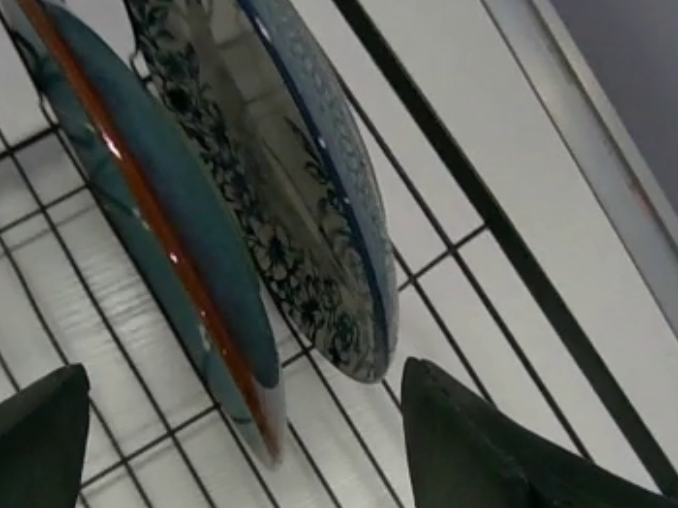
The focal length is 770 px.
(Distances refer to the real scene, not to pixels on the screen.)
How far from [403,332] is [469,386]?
4.5 centimetres

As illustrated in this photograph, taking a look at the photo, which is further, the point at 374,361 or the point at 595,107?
the point at 595,107

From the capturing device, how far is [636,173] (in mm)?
471

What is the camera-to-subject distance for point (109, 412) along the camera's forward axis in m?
0.37

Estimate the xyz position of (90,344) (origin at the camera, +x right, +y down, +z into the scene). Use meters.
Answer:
(-0.127, 0.046, 0.380)

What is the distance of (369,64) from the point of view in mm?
446

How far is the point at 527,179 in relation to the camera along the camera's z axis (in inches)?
17.60

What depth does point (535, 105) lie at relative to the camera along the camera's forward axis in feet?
1.51

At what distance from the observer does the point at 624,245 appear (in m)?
0.45

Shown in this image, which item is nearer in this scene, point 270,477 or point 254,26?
point 254,26

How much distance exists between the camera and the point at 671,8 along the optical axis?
42.2 cm

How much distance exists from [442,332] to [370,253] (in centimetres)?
20.4

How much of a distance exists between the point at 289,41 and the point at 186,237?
2.31 inches

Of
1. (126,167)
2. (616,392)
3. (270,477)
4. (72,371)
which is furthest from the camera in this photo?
(270,477)

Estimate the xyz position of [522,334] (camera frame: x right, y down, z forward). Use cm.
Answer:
(9.8, 4.4, 42.3)

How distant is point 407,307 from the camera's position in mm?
416

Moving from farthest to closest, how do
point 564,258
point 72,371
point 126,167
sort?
1. point 564,258
2. point 126,167
3. point 72,371

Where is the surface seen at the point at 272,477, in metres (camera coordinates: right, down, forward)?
(-0.034, 0.112, 0.380)

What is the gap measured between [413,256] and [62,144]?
0.651ft

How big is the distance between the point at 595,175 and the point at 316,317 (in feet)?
0.67

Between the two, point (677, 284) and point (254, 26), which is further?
point (677, 284)

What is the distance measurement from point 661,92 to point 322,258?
24.3 cm

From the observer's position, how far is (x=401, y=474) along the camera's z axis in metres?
0.39
